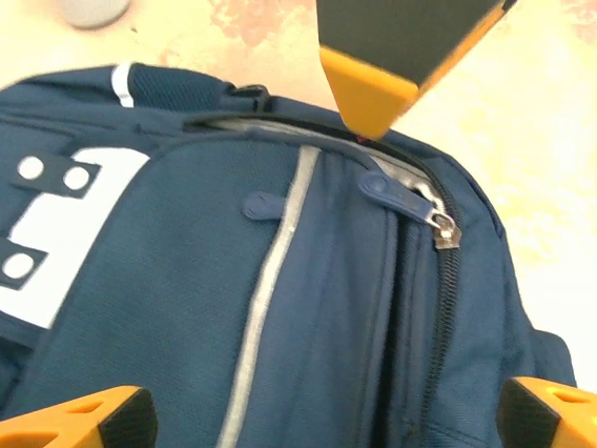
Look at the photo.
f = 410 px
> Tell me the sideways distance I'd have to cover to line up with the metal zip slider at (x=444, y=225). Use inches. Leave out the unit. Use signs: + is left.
-1.8
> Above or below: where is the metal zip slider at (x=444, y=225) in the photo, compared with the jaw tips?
above
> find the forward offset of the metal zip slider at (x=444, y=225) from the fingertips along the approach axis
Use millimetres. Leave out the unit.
76
